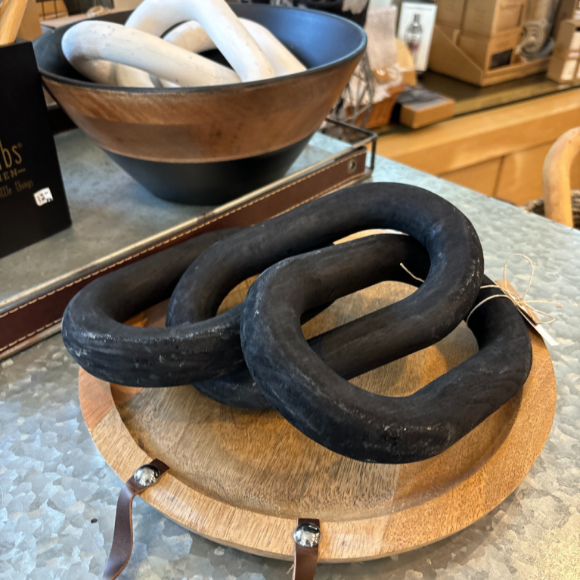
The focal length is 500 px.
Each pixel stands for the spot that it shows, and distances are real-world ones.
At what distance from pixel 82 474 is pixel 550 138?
1480 millimetres

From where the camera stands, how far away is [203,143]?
50cm

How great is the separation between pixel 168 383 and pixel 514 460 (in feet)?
0.78

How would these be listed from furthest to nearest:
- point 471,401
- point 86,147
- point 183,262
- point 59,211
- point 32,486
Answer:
point 86,147, point 59,211, point 183,262, point 32,486, point 471,401

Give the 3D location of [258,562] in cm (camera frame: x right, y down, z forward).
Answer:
(-2, 18, 33)

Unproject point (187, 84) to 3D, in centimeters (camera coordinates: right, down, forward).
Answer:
(-11, -21, 51)

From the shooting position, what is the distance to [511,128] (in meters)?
1.32

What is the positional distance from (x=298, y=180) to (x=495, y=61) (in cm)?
114

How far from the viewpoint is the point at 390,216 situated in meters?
0.42

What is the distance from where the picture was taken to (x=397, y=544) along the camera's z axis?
0.96 ft

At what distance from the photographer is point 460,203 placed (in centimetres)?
71

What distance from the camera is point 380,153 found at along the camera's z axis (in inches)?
46.0

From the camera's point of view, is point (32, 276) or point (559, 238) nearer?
point (32, 276)

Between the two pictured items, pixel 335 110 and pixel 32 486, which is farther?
pixel 335 110

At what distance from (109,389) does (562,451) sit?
35cm

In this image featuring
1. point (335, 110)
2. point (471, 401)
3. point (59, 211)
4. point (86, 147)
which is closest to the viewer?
point (471, 401)

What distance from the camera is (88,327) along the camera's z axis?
36cm

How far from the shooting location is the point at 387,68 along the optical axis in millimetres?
1197

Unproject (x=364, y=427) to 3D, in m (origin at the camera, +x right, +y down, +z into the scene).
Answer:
(0.04, 0.08, 0.28)

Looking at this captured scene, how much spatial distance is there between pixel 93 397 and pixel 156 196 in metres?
0.32

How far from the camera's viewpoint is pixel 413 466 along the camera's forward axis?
34cm

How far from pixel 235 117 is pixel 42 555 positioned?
389 mm

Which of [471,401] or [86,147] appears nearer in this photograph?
[471,401]
